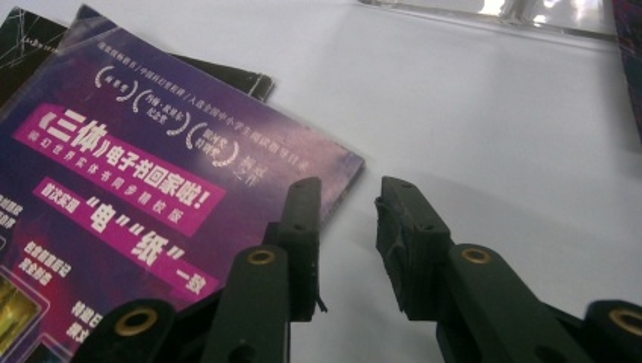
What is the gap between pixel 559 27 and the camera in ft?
0.441

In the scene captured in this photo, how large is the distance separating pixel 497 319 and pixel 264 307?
0.124ft

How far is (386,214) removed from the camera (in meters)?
0.092

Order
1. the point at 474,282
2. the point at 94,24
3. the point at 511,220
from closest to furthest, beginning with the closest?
the point at 474,282
the point at 511,220
the point at 94,24

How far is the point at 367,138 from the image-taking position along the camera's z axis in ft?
0.450

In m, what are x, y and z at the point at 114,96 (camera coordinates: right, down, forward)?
(-0.107, -0.045, 0.169)

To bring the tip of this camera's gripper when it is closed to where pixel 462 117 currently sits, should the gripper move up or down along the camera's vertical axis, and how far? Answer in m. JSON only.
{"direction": "up", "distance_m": 0.032}

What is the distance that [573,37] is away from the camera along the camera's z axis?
13.3 centimetres

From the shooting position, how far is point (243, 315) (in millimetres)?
54

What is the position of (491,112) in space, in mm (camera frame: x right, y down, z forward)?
(67, -27, 128)

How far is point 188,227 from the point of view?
12.9 cm

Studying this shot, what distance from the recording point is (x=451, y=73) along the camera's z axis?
0.459 ft

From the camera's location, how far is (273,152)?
13.5 centimetres

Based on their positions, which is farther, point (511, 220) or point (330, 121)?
point (330, 121)

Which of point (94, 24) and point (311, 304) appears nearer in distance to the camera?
point (311, 304)

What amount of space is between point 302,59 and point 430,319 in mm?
132

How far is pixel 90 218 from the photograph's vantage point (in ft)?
0.469

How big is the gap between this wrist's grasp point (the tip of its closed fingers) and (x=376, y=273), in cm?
2.7

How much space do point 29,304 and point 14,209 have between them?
0.172ft

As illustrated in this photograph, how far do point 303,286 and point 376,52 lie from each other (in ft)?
0.393

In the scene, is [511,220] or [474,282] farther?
[511,220]

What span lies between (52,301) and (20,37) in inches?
7.64

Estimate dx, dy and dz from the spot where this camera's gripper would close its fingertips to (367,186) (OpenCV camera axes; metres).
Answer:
(0.009, -0.005, 0.016)

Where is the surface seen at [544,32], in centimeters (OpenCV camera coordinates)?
(9.4, -6.3, 13.7)

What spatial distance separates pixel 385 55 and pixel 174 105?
0.334ft

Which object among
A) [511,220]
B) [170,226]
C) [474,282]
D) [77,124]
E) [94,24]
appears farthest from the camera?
[94,24]

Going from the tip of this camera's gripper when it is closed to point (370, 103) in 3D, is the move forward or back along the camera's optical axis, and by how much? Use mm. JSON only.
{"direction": "forward", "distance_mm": 31}
